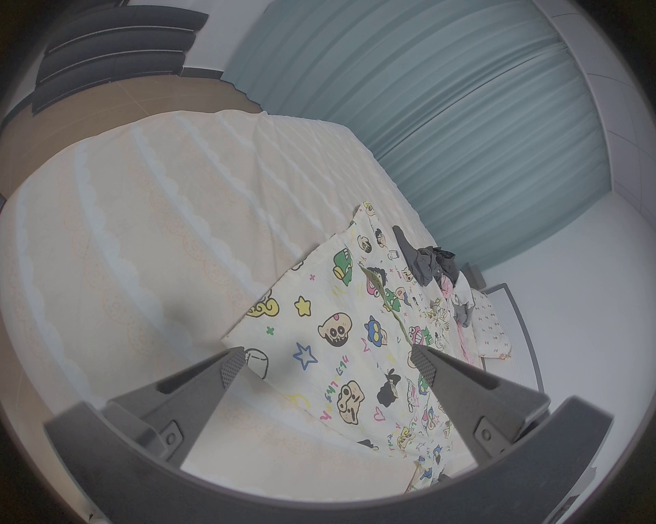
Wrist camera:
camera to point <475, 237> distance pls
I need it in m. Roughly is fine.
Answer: About 1.45 m.
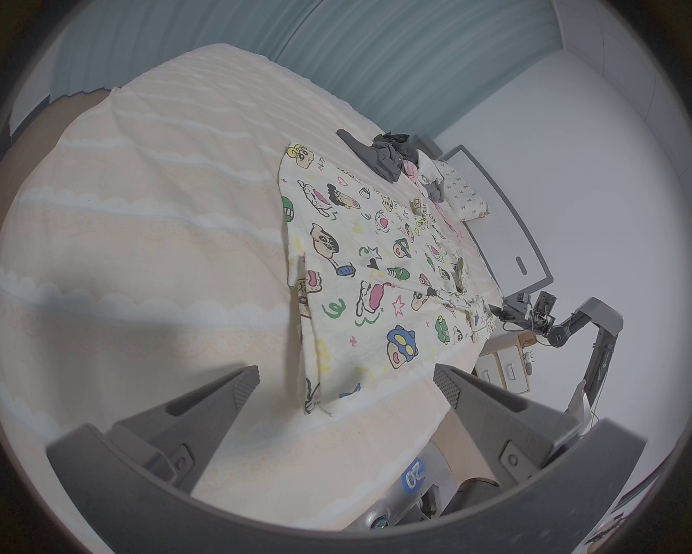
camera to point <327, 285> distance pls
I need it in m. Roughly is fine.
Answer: About 0.15 m.
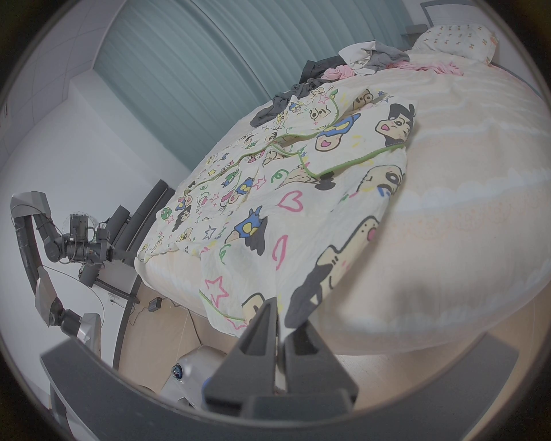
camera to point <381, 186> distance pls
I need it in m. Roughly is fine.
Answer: About 0.07 m.
